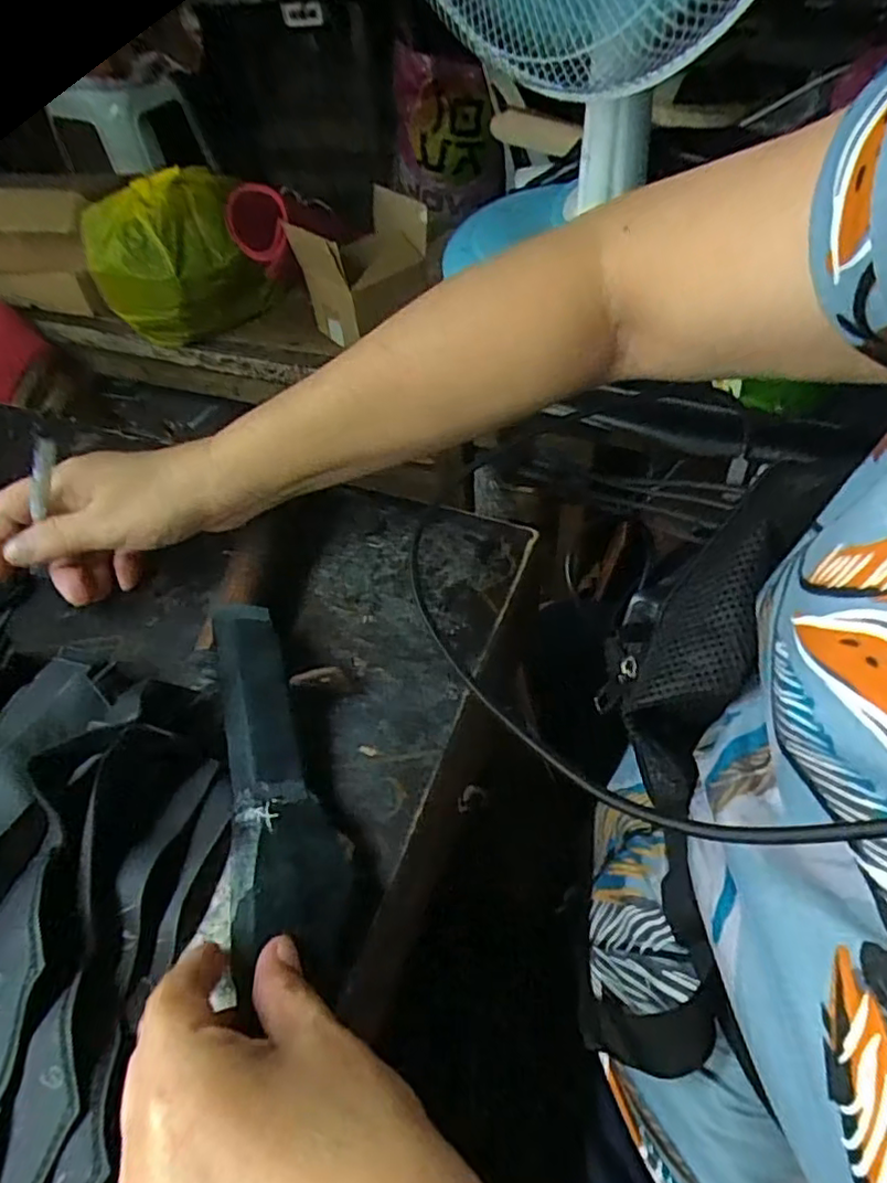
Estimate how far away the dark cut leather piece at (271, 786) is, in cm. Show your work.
Endpoints: (223, 607), (241, 1006)
Actual size: about 17.8 cm
Size in pixels = sqrt((241 - 223)^2 + (1006 - 607)^2) = 399 px
Focal length: about 660 px
Distance = focal length * actual size / size in pixels = 660 * 17.8 / 399 = 29.4 cm
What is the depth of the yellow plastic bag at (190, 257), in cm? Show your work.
Endpoints: (138, 177), (201, 341)
Actual size: about 27.1 cm
Size in pixels = sqrt((201 - 138)^2 + (341 - 177)^2) = 176 px
Distance = focal length * actual size / size in pixels = 660 * 27.1 / 176 = 101.6 cm
